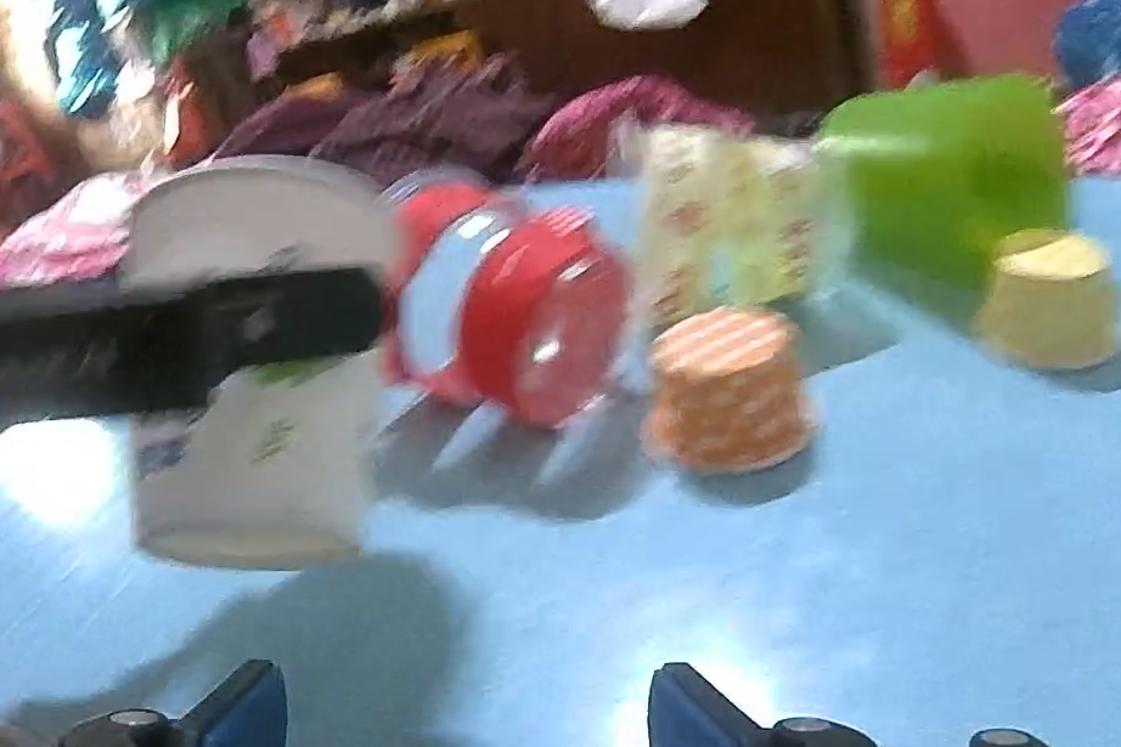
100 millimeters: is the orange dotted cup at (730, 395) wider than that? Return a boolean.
false
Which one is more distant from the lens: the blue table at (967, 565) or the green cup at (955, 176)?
green cup
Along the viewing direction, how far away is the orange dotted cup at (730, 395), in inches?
9
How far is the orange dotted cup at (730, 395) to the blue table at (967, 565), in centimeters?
7
